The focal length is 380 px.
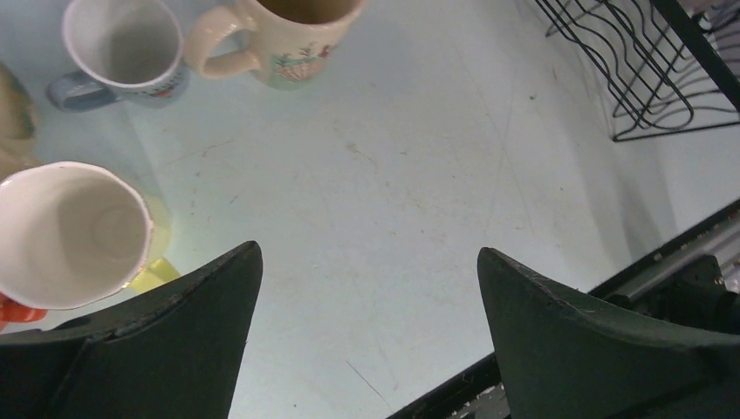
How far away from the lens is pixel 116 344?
0.218 ft

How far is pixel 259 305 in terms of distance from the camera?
0.344 metres

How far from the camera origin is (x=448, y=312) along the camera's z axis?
1.327 ft

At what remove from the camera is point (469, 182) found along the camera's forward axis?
41.8 centimetres

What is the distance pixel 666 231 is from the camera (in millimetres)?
514

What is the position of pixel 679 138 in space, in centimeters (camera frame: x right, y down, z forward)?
(43.7, -10.3, 52.8)

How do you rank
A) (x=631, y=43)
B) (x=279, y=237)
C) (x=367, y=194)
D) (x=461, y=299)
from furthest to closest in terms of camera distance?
(x=631, y=43)
(x=461, y=299)
(x=367, y=194)
(x=279, y=237)

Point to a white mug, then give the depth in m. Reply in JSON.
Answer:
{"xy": [122, 48], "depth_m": 0.274}

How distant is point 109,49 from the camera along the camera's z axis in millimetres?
265

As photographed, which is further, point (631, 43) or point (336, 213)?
point (631, 43)

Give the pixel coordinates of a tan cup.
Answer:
(13, 113)

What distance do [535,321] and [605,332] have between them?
0.029m

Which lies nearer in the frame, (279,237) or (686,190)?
(279,237)

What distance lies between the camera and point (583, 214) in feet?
1.537

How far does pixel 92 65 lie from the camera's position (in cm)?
24.8

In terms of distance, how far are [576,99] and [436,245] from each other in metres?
0.269

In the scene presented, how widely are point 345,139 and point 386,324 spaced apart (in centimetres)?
19.2

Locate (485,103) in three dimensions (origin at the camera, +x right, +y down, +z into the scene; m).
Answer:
(0.130, -0.123, 0.429)

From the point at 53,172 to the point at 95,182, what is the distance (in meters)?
0.034

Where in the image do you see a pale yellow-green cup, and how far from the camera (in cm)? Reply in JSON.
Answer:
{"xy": [74, 231], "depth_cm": 28.2}
